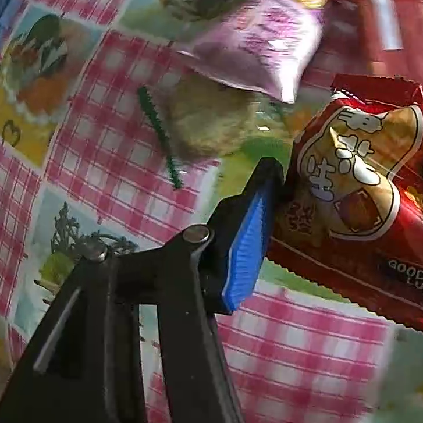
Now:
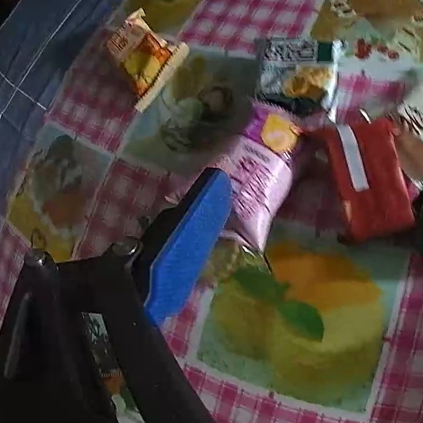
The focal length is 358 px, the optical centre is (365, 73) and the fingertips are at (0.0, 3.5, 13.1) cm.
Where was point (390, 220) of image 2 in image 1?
[422, 82]
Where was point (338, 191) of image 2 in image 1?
[368, 51]
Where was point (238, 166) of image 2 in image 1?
[268, 16]
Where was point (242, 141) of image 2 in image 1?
out of view
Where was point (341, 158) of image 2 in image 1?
[373, 20]
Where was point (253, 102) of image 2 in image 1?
out of view
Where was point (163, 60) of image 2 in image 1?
out of view
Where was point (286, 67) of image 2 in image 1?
out of view
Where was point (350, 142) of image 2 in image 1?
[382, 6]
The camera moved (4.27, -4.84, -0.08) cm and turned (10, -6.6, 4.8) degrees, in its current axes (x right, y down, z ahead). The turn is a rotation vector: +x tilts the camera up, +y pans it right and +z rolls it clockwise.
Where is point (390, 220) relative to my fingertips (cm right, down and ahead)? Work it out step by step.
Match in image 1: (422, 82)
Lens distortion: significant, but it mostly cancels in the depth
Corrected for the turn = (422, 82) rotated by (-10, 6.6, -4.8) degrees = (470, 140)
Shift in x = 470 - 390 = 80 px
Pixels from centre = 470 - 365 = 105 px
Depth = (focal length * move right - pixels from centre * move ahead) / shift = (358 * 4.27 - 105 * (-0.08)) / 80 = (1528.66 - (-8.4)) / 80 = 1537.06 / 80 = 19.2 cm
Right of the camera ~ 1.4 cm
Down from the camera ~ 8.5 cm
Offset = (right, down, depth) - fingertips = (1.4, 8.5, 19.2) - (0.0, 3.5, 13.1) = (1.4, 5.0, 6.1) cm
Is that point where the fingertips would close? no
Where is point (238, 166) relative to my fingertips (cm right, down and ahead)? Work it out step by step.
Match in image 1: (268, 16)
Lens distortion: too large to triangulate
Depth by eye ~ 19.4 cm
Right of the camera ~ -7.4 cm
Down from the camera ~ 5.4 cm
Offset = (right, down, depth) - fingertips = (-7.4, 5.4, 19.4) - (0.0, 3.5, 13.1) = (-7.4, 1.9, 6.3) cm
Is that point where the fingertips would close? no
